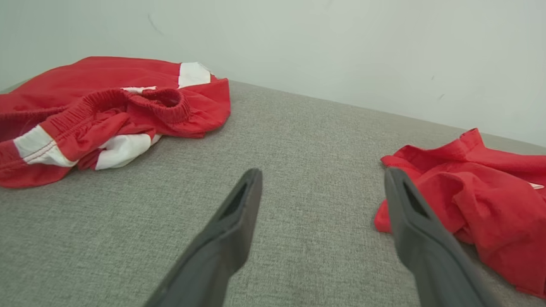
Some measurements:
what's the gap in depth from pixel column 152, row 256 to pixel column 56, row 69
(1) 37.7 cm (2) 14.3 cm (3) 23.2 cm (4) 61.4 cm
Answer: (2)
what's the gap in depth from pixel column 160, row 118 to pixel column 421, row 64
(1) 43.1 cm (2) 11.5 cm (3) 17.9 cm (4) 27.7 cm
Answer: (4)
what's the gap in depth from pixel column 144, row 147 to pixel column 177, row 59
(1) 20.7 cm (2) 102.6 cm (3) 60.2 cm (4) 35.3 cm
Answer: (4)
